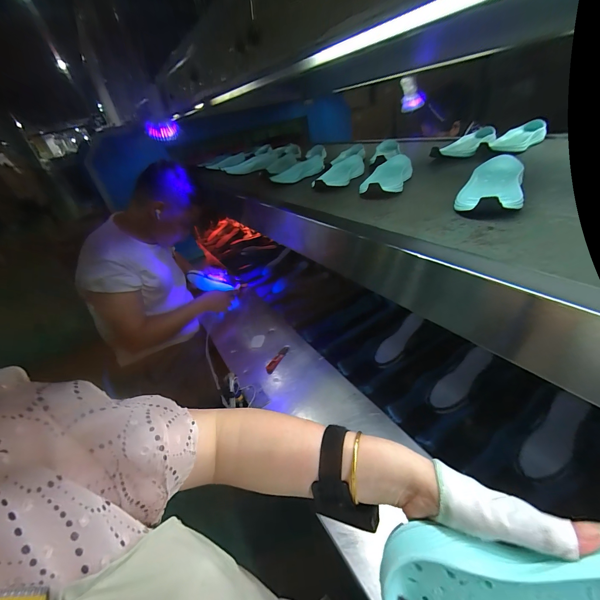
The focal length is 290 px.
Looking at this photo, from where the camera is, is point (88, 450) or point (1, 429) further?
point (88, 450)

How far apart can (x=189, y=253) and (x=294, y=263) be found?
2.096 feet

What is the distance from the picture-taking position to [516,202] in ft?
1.33

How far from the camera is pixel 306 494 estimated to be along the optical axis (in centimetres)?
27.4

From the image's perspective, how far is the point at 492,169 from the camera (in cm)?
52.0

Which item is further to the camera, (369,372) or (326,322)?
(326,322)

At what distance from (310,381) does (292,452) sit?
48.6cm

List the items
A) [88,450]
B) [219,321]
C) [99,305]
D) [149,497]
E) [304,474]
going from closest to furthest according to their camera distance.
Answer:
1. [88,450]
2. [149,497]
3. [304,474]
4. [99,305]
5. [219,321]

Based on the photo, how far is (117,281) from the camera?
83.3 cm

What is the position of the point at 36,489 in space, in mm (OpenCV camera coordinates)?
(-129, 93, 141)

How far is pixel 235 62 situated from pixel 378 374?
2.399 feet

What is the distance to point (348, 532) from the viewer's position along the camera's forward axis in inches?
19.12

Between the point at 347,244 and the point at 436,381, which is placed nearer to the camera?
the point at 347,244

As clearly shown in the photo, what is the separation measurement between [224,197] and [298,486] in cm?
86.1

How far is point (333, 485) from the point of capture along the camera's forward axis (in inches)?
10.36

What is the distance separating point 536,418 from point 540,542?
1.655 feet

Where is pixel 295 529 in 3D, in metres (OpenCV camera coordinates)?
(-0.008, 0.391, 0.490)

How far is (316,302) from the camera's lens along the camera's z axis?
1.09m

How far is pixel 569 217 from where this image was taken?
405 millimetres

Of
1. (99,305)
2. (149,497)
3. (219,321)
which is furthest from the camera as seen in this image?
(219,321)

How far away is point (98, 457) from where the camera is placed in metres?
0.19

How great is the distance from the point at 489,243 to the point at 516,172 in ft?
0.74

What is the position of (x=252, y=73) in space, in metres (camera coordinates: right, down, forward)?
(-0.062, -0.295, 0.374)
